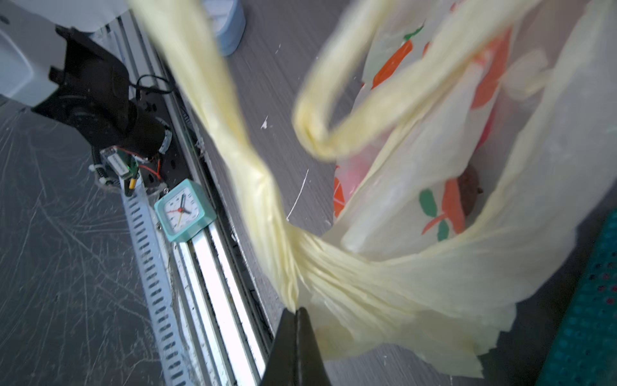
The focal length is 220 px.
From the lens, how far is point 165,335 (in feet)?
0.952

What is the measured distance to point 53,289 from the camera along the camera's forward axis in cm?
35.0

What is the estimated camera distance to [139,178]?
35.6 cm

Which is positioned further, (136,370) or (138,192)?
(138,192)

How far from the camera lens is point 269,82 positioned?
0.345 metres

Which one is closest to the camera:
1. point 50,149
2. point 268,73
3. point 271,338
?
point 271,338

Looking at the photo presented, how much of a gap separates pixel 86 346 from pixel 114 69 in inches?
14.17

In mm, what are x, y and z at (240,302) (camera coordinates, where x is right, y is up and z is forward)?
(-77, -129, 277)

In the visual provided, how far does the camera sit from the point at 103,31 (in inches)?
18.60

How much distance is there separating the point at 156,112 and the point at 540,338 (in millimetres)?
575

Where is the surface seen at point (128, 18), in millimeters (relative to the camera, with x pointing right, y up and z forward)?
(-363, 347, 456)

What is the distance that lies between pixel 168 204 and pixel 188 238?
0.055m

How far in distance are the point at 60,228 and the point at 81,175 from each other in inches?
3.66

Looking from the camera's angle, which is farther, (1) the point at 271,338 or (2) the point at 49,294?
(2) the point at 49,294

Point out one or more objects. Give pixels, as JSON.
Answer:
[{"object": "dark round apple", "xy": [469, 196]}, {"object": "bag", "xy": [383, 276]}]

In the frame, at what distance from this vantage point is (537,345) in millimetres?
204

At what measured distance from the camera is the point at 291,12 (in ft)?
1.193

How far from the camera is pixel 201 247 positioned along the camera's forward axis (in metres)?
0.305
